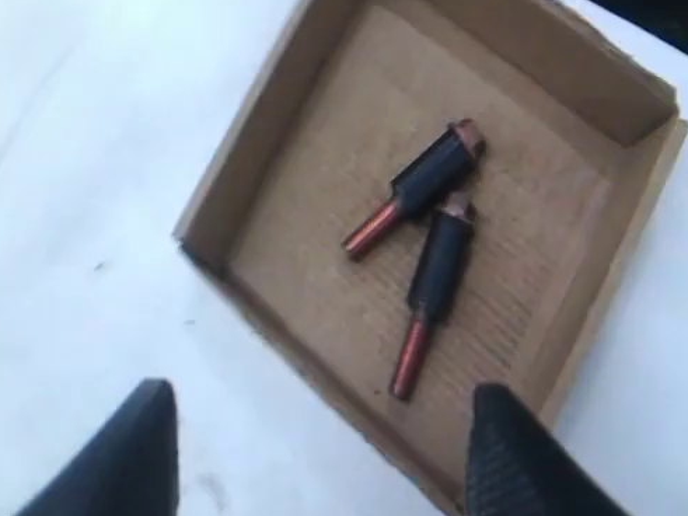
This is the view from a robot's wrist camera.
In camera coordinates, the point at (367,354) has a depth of 12.2 inches.
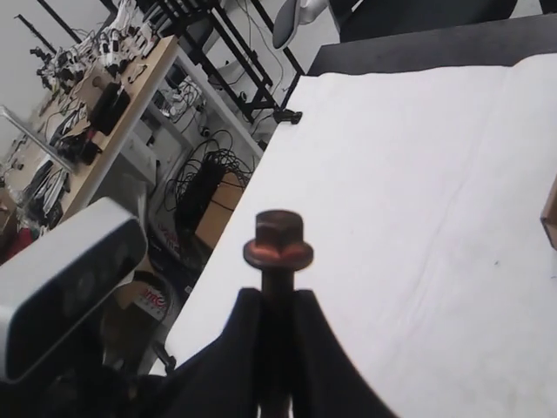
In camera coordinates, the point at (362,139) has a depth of 21.7 inches.
